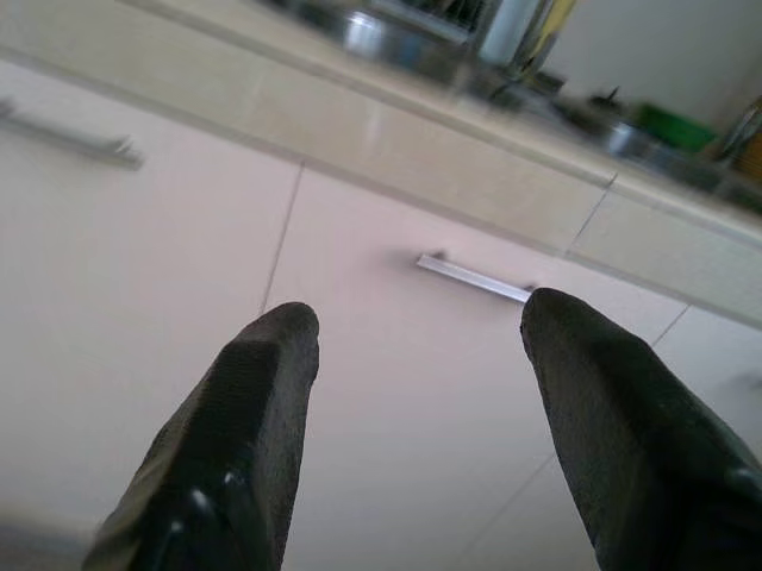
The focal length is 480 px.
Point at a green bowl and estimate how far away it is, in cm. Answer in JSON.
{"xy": [679, 131], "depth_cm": 83.5}
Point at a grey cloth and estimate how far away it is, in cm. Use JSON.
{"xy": [610, 422], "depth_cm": 6.7}
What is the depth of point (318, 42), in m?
0.395
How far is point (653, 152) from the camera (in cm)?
84.3
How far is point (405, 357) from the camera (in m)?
0.511
